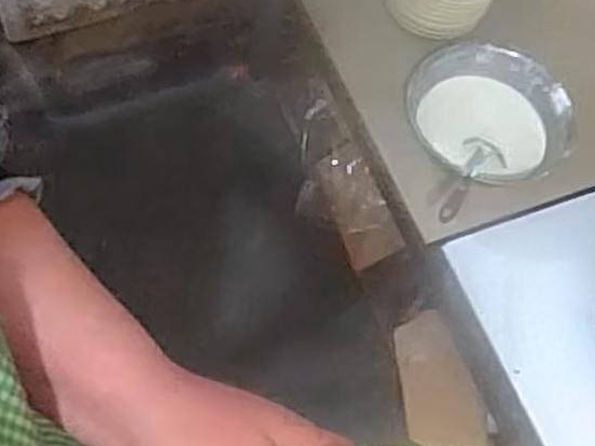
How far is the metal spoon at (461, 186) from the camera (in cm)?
107.3
